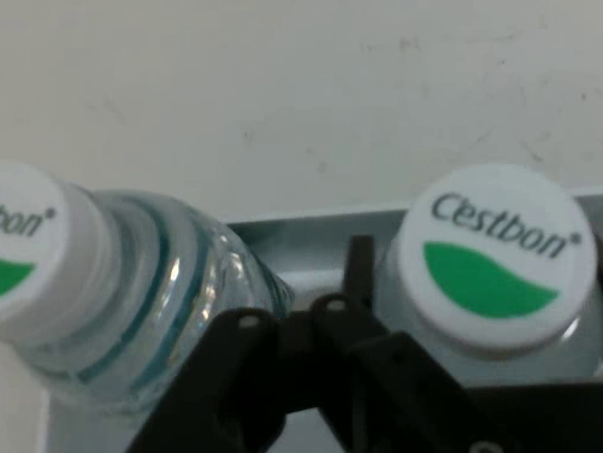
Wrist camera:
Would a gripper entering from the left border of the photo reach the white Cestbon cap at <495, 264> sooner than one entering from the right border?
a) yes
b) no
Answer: b
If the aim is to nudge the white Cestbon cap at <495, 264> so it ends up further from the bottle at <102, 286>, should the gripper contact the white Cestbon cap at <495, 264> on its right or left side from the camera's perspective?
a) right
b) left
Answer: b
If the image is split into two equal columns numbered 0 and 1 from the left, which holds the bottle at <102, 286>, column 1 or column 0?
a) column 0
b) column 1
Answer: a
